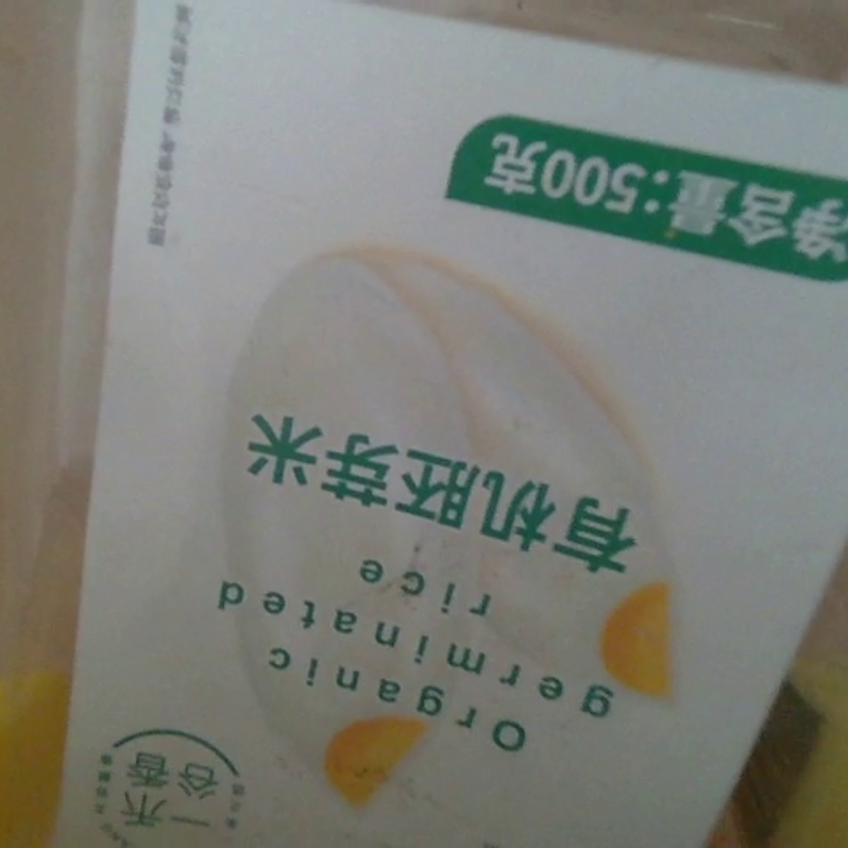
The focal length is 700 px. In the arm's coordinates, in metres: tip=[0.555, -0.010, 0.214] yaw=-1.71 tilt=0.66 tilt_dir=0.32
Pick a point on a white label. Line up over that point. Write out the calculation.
White label: at (520, 352)
Spot straight below the gripper: (385, 682)
Offset right in the image ≈ 0.024 m
Offset up in the image ≈ 0.038 m
Image right, in the arm's axes = (cos(yaw), sin(yaw)) = (cos(-1.71), sin(-1.71)) = (-0.139, -0.990)
Image up, in the arm's axes = (-sin(yaw), cos(yaw)) = (0.990, -0.139)
Move = offset right · image right + offset up · image up = 0.024 · (-0.139, -0.990) + 0.038 · (0.990, -0.139) = (0.034, -0.029) m
Target = tip + move = (0.555, -0.010) + (0.034, -0.029) = (0.589, -0.039) m
Distance to move = √(0.034² + (-0.029)²) = 0.045 m
Lined up before moving (within 0.02 m)? 0.045 ≥ 0.02, so no
